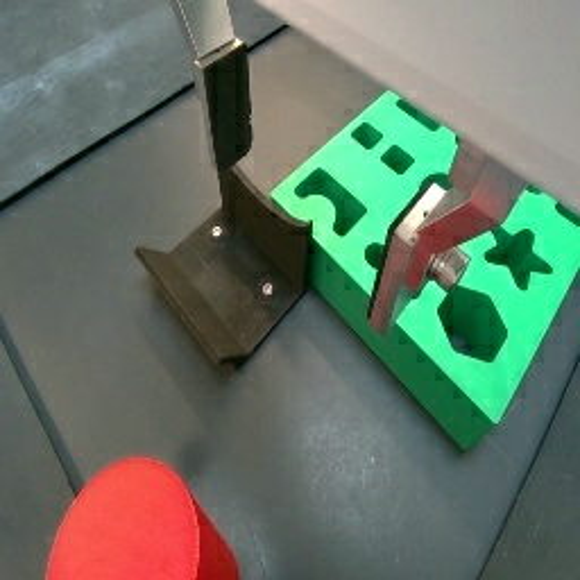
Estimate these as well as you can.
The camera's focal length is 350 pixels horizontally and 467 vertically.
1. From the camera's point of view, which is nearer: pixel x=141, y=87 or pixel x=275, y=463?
Pixel x=275, y=463
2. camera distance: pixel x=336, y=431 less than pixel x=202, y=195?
Yes
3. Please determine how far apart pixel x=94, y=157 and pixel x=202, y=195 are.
0.147 m
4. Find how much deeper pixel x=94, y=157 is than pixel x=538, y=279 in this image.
0.134 m
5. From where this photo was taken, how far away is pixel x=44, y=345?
0.317 m
